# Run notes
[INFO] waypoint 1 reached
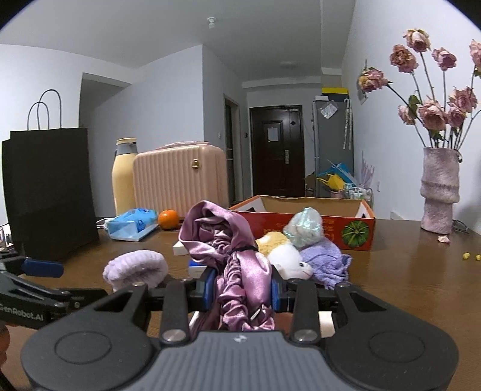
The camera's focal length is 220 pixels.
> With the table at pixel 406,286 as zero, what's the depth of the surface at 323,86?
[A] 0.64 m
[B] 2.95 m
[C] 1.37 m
B
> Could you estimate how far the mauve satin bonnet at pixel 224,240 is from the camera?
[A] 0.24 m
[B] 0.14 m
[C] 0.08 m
B
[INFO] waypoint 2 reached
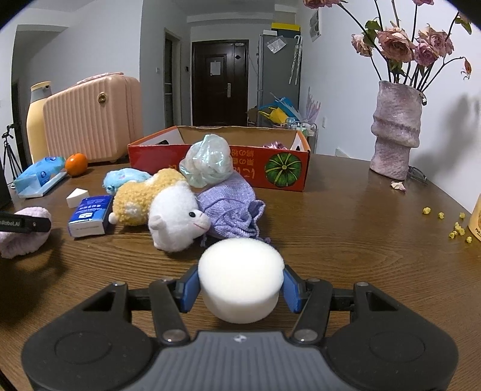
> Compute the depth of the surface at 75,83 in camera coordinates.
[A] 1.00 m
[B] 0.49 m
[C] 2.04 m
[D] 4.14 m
C
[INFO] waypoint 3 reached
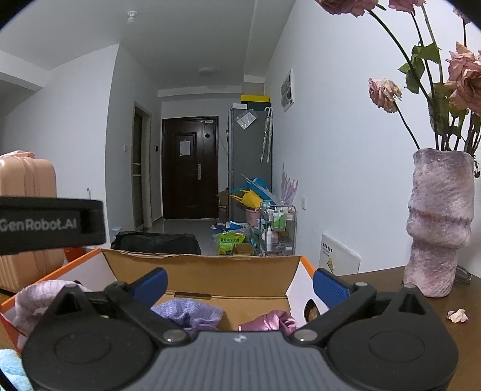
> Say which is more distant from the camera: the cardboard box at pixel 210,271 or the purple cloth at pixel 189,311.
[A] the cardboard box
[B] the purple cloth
A
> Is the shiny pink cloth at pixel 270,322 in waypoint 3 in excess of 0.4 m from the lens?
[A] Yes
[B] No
B
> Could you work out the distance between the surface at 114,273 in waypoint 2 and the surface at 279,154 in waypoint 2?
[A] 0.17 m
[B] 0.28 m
B
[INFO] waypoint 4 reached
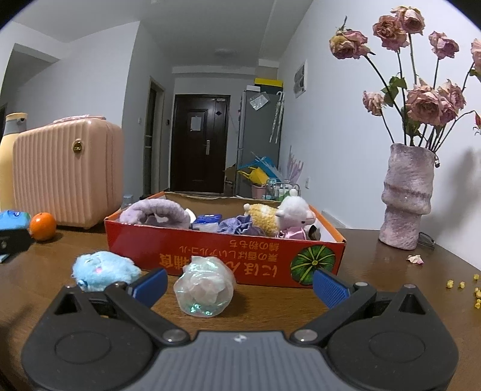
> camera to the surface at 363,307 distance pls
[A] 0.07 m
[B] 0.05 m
A
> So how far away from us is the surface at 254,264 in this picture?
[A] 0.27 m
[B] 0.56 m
A
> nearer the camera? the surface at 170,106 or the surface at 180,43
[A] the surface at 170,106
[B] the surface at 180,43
B
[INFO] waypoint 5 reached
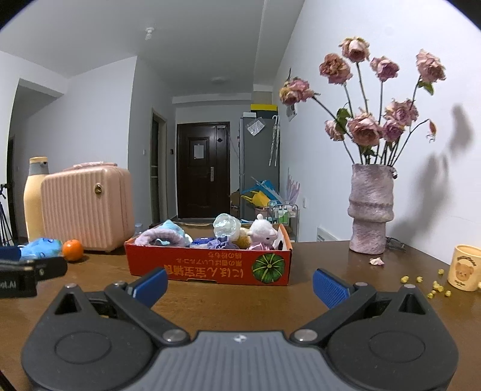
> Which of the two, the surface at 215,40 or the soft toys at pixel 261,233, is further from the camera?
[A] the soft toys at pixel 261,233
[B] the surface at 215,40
B
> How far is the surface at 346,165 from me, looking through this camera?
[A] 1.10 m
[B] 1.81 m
A
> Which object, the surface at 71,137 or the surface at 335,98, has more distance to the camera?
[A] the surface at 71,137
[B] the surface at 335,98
A
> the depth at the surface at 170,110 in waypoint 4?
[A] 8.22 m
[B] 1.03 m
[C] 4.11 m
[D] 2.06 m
C
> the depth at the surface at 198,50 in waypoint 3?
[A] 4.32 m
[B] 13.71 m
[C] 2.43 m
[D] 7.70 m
C
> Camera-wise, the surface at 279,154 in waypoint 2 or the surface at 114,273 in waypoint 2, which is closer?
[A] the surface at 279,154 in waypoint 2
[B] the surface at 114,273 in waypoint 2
B
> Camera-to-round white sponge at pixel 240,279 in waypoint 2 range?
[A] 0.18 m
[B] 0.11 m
B
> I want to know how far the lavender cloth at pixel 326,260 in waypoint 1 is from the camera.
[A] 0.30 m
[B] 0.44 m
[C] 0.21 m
A
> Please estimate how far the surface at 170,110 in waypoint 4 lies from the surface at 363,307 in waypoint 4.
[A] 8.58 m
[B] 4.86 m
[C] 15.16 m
B
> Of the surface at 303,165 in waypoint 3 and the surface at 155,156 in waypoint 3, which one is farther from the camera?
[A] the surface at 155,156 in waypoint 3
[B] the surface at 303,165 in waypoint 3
A
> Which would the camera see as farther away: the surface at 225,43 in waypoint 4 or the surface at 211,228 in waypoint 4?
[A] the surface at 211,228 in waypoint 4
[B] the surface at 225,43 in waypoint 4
B
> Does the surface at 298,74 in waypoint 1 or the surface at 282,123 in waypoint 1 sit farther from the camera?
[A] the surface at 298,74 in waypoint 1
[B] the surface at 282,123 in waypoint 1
B
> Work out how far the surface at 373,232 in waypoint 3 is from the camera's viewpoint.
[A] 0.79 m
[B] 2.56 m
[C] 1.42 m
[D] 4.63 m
A
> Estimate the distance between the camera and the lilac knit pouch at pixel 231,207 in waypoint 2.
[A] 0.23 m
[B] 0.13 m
A
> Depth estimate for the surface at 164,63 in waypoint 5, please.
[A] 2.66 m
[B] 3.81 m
A
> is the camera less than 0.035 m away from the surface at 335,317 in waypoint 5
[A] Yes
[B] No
B
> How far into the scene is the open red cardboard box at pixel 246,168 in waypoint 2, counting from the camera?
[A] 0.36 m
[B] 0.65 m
A
